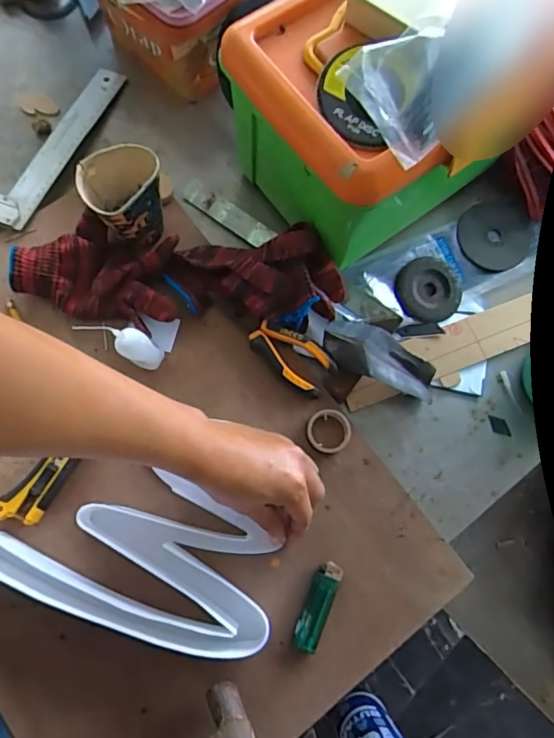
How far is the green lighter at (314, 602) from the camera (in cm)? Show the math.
Endpoints: (332, 562), (299, 651)
Real size ≈ 9.1 cm
Size in the image = √((332 - 299)² + (651 - 562)²) = 95 px
Focal length ≈ 510 px
Distance from the camera = focal length × real size / size in the image = 510 × 9.1 / 95 = 48.9 cm
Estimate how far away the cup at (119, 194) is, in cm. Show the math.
Endpoints: (121, 143), (121, 239)
Real size ≈ 10.1 cm
Size in the image = 239 - 143 = 96 px
Distance from the camera = focal length × real size / size in the image = 510 × 10.1 / 96 = 53.7 cm
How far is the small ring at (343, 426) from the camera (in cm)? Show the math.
Endpoints: (328, 408), (328, 455)
Real size ≈ 4.8 cm
Size in the image = 455 - 408 = 47 px
Distance from the camera = focal length × real size / size in the image = 510 × 4.8 / 47 = 52.1 cm
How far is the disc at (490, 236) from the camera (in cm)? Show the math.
Endpoints: (456, 235), (533, 235)
Real size ≈ 9.2 cm
Size in the image = 533 - 456 = 77 px
Distance from the camera = focal length × real size / size in the image = 510 × 9.2 / 77 = 60.9 cm
